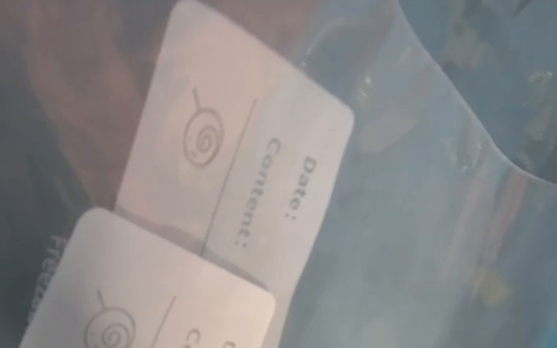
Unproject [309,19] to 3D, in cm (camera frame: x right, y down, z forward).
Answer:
(0.4, -2.5, 9.7)

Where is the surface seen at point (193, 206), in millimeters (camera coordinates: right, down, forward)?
(-15, 5, 87)

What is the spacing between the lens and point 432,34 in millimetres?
121

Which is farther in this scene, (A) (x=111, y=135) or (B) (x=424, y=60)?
(B) (x=424, y=60)

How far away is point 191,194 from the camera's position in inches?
3.39

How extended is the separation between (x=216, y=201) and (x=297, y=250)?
0.083 ft

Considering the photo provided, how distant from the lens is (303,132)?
101mm

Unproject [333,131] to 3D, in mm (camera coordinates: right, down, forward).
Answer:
(9, -7, 107)

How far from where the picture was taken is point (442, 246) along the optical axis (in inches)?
5.54

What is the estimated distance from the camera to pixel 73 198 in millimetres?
71

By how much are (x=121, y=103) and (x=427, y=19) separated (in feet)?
0.231

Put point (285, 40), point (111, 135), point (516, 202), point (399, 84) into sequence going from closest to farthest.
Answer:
point (111, 135) < point (285, 40) < point (399, 84) < point (516, 202)

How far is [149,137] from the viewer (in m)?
0.078

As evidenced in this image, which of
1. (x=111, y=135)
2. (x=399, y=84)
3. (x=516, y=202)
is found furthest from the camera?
(x=516, y=202)

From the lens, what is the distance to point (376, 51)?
0.111 meters

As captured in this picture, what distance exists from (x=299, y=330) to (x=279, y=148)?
41 mm

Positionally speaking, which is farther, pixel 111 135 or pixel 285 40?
pixel 285 40

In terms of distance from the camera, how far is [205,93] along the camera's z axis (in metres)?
0.085

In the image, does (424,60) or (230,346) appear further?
(424,60)

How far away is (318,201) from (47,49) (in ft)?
0.206

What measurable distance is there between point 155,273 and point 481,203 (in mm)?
95

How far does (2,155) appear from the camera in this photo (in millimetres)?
63

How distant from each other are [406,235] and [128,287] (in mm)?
74
